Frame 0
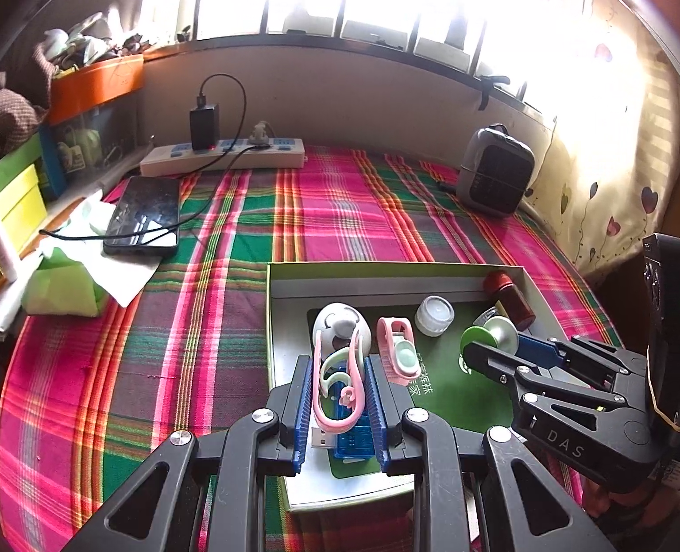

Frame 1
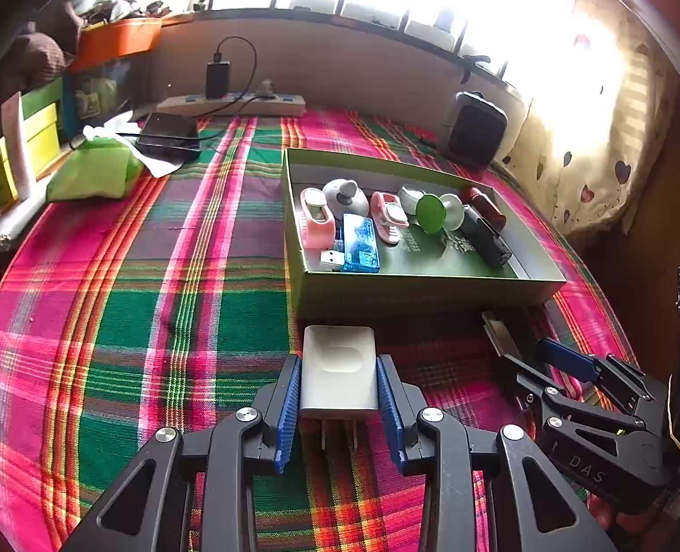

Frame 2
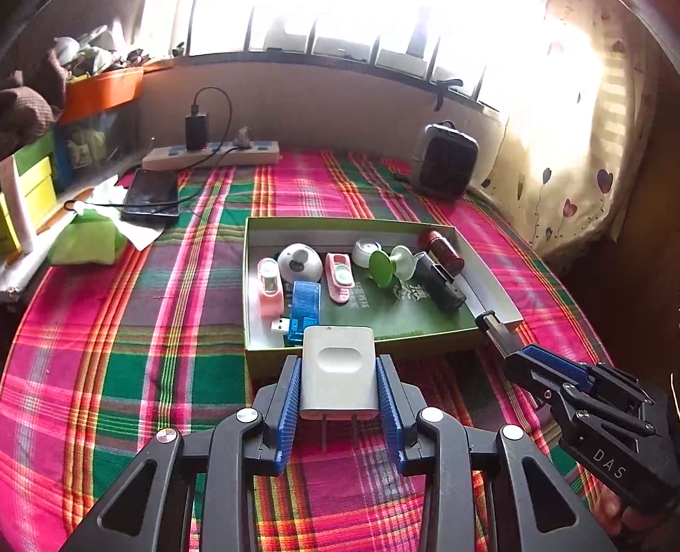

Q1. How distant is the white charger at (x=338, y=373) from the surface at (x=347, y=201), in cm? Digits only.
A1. 31.0

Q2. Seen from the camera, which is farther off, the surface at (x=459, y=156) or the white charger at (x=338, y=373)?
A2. surface at (x=459, y=156)

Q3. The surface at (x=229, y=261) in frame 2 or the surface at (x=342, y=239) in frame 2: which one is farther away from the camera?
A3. surface at (x=342, y=239) in frame 2

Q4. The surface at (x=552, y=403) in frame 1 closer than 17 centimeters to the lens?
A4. yes

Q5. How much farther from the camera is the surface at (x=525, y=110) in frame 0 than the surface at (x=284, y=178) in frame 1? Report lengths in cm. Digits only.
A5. 23.9

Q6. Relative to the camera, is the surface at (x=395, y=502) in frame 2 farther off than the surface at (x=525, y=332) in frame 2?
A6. no

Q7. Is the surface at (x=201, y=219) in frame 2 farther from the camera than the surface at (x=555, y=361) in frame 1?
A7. yes

